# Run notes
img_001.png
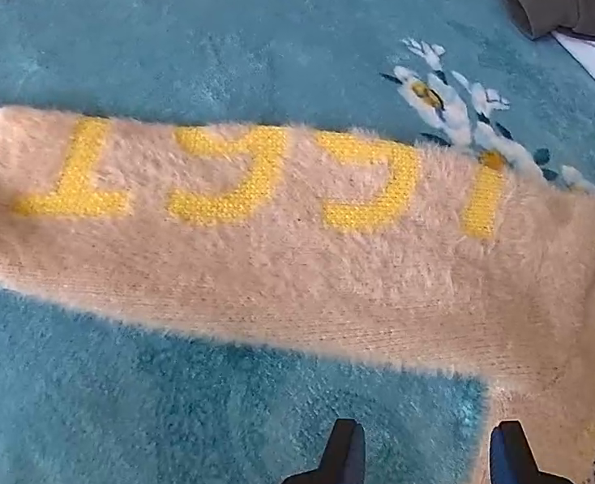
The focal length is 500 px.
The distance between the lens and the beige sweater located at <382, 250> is 21.5 centimeters.
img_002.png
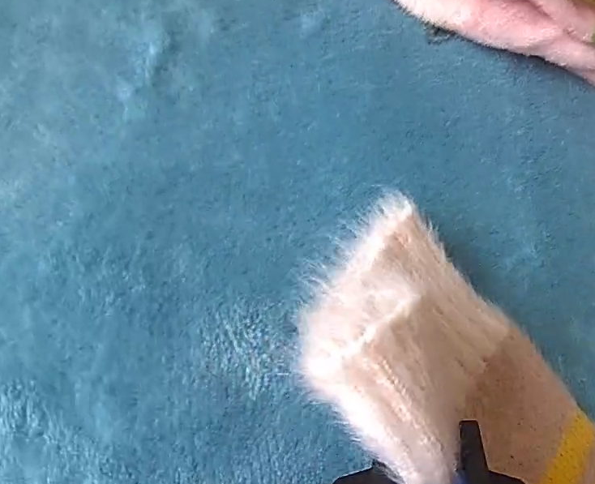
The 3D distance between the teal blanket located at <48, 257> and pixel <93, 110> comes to 4.1 centimeters.
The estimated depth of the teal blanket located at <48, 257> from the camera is 11.2 centimeters.
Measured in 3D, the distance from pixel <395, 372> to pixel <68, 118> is 10.8 centimeters.
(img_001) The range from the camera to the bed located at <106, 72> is 24.5 centimeters.
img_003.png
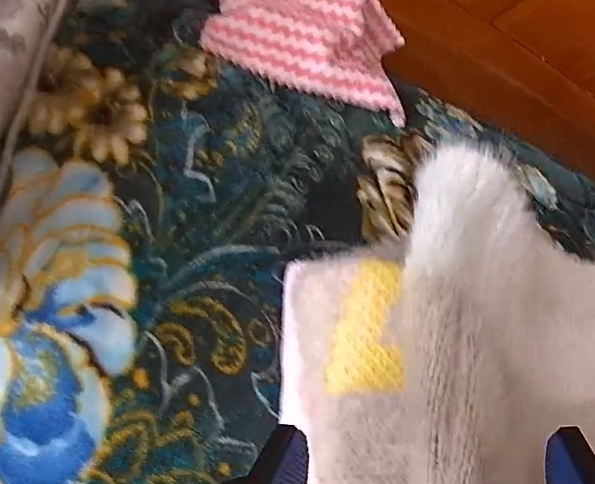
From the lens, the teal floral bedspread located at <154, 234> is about 31.7 centimeters away.
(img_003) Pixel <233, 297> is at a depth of 32.6 centimeters.
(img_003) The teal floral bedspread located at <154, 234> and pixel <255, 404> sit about 12.5 centimeters from each other.
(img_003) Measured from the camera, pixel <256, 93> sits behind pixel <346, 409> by 27.6 centimeters.
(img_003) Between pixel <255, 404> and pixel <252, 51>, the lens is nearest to pixel <255, 404>.
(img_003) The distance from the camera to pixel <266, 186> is 38.3 centimeters.
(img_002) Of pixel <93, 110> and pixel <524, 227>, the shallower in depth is pixel <93, 110>.
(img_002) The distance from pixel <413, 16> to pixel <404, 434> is 14.8 centimeters.
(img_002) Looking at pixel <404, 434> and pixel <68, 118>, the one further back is pixel <68, 118>.
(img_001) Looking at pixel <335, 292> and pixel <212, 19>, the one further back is pixel <212, 19>.
